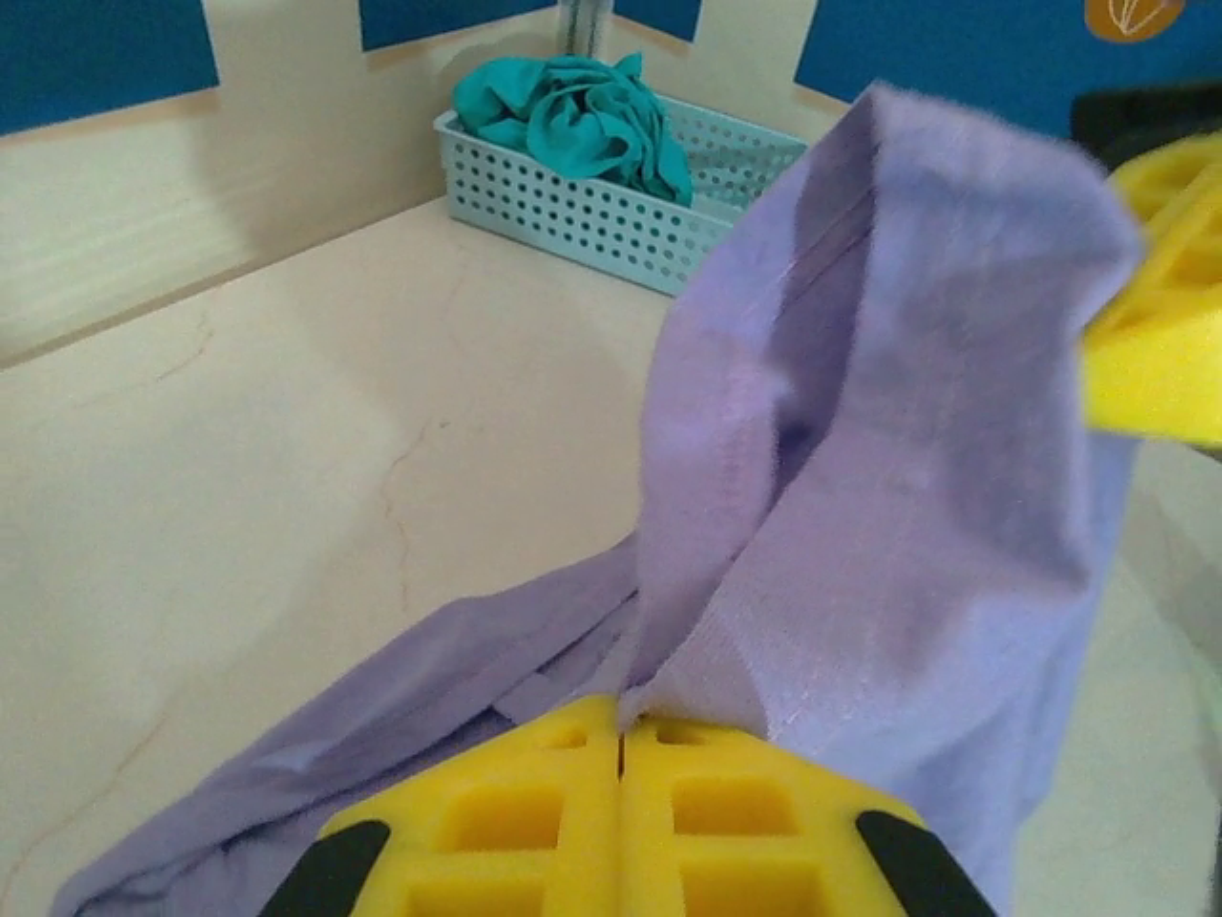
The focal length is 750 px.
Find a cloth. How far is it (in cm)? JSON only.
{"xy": [583, 115], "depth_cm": 59.9}
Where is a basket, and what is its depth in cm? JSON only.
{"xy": [625, 234], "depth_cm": 60.5}
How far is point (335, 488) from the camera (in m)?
0.443
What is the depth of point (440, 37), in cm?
64.0
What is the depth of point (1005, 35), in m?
0.580
